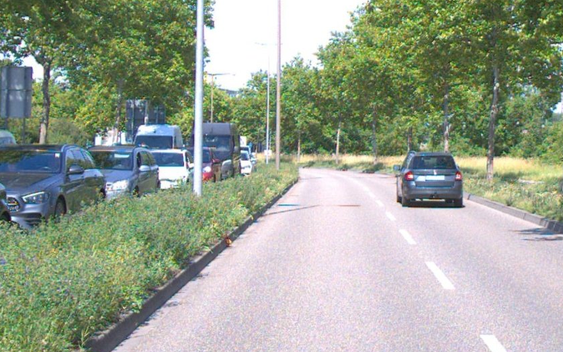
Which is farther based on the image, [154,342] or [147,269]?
[147,269]

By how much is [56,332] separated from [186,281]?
5.39 m

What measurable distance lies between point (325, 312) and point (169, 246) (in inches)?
108

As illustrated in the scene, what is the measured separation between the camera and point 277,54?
56127 millimetres

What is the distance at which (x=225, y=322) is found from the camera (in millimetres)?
10095

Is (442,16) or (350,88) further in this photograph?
(350,88)

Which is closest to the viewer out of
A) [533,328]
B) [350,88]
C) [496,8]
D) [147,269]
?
[533,328]

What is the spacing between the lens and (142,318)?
9691 millimetres

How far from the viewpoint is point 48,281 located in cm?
823

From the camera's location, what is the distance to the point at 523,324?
32.4 feet

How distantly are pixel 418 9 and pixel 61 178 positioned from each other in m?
27.1

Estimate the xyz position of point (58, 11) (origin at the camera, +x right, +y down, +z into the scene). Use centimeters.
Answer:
(-696, -493, 3442)

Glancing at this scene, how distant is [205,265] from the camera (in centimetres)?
1450

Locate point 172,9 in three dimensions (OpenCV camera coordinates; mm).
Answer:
(-5657, -8307, 56949)

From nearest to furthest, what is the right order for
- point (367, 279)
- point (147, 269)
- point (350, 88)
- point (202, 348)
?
point (202, 348) → point (147, 269) → point (367, 279) → point (350, 88)

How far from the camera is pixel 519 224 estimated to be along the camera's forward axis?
75.7ft

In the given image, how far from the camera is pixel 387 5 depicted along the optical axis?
146 feet

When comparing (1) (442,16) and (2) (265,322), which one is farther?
(1) (442,16)

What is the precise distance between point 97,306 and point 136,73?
48.8 m

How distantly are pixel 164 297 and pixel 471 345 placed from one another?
11.8 ft

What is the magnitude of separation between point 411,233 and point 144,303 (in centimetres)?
1137

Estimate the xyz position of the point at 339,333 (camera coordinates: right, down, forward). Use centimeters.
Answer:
(51, 130, 940)

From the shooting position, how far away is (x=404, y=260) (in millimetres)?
15651
